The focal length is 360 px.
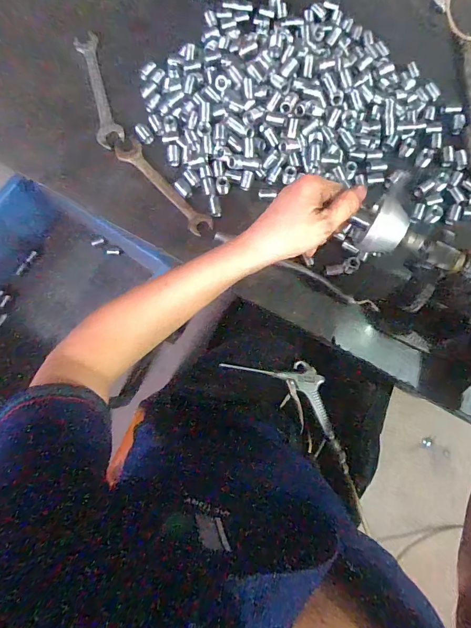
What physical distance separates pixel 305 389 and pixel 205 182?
0.355 m

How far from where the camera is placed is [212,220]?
498 millimetres

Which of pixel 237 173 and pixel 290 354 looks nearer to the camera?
pixel 237 173

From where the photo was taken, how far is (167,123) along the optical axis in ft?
1.657

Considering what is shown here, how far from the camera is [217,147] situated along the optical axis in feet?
1.604

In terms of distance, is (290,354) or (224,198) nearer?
(224,198)

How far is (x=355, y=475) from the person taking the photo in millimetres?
559

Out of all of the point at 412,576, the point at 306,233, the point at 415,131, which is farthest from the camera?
the point at 412,576

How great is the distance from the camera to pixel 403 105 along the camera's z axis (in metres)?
0.511

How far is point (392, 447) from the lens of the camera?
1.106m

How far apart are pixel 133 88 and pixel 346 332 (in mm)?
473

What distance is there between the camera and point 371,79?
512 millimetres

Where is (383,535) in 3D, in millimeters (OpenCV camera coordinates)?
(403, 603, 980)

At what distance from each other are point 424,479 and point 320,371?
0.701 meters

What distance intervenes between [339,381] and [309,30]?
1.723ft

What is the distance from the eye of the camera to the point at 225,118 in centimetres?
47.3

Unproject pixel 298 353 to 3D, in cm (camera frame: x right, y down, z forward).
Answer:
(10.6, 6.7, 60.3)

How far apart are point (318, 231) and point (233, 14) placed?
0.446 metres

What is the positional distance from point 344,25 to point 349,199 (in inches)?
16.09

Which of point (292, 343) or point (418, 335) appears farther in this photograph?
point (292, 343)

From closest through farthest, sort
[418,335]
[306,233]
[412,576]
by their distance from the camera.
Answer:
[306,233]
[418,335]
[412,576]

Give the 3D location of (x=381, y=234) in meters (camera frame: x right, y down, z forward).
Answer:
(0.130, -0.071, 0.320)

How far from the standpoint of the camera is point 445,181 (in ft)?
1.667
